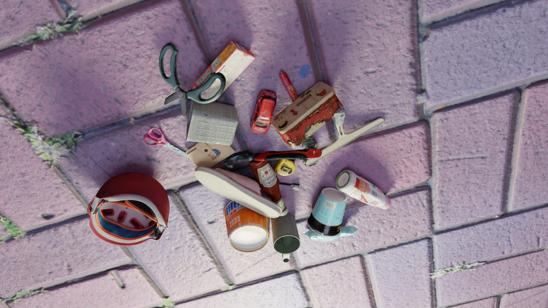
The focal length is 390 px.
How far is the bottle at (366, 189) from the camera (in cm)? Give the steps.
Endpoints: (337, 176), (389, 206)
Actual span ≈ 18.3 cm
Span in pixels = √((389 - 337)² + (206 - 176)²) = 60 px
Depth = focal length × actual span / span in pixels = 390 × 18.3 / 60 = 119.0 cm
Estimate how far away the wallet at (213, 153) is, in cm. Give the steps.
Endpoints: (186, 150), (231, 154)
Actual span ≈ 12.3 cm
Span in pixels = √((231 - 186)² + (154 - 150)²) = 45 px
Depth = focal length × actual span / span in pixels = 390 × 12.3 / 45 = 106.6 cm
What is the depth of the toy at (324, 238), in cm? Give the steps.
Endpoints: (305, 235), (357, 229)
Actual span ≈ 17.0 cm
Span in pixels = √((357 - 305)² + (235 - 229)²) = 52 px
Depth = focal length × actual span / span in pixels = 390 × 17.0 / 52 = 127.5 cm
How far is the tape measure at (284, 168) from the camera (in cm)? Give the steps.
Endpoints: (274, 167), (295, 167)
Actual span ≈ 6.1 cm
Span in pixels = 295 - 274 = 21 px
Depth = focal length × actual span / span in pixels = 390 × 6.1 / 21 = 113.3 cm
